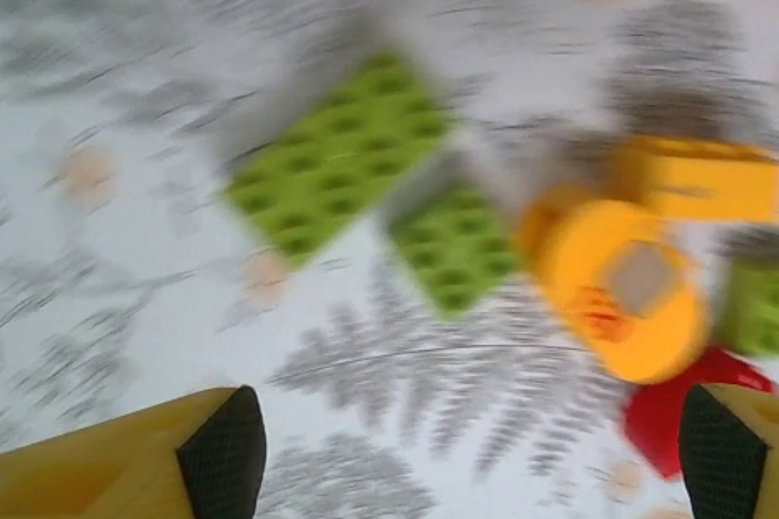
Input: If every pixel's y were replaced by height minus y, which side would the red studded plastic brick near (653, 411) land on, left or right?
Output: Right.
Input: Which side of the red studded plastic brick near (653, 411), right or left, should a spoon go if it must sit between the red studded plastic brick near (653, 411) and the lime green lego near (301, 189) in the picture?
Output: Left.
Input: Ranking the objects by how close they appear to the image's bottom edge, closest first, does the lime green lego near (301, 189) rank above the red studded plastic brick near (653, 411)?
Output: No.
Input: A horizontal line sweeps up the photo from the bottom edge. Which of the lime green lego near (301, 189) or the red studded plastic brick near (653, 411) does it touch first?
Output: The red studded plastic brick.
